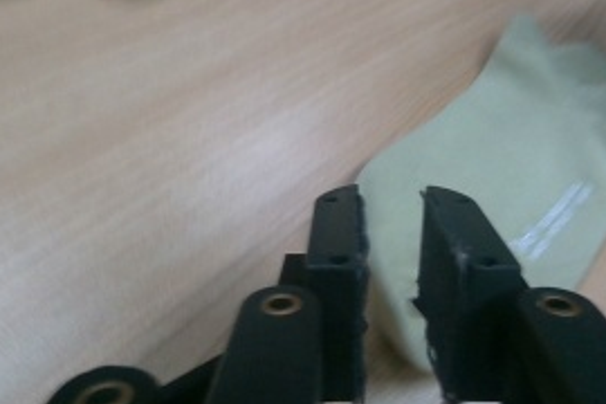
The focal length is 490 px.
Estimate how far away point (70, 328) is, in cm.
12.1
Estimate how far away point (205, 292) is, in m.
0.134
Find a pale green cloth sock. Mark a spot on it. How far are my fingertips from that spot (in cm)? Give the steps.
Where the fingertips would meet: at (387, 246), depth ≈ 11.4 cm
Pale green cloth sock: at (548, 140), depth ≈ 19.8 cm
Forward = object depth - fingertip depth = 19.8 - 11.4 = 8.4 cm
Right of the fingertips ≈ 7.3 cm
Down from the fingertips ≈ -3.7 cm
Total distance = √(forward² + right² + down²) = √(8.4² + 7.3² + (-3.7)²) = 11.7 cm
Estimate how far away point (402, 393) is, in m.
0.134
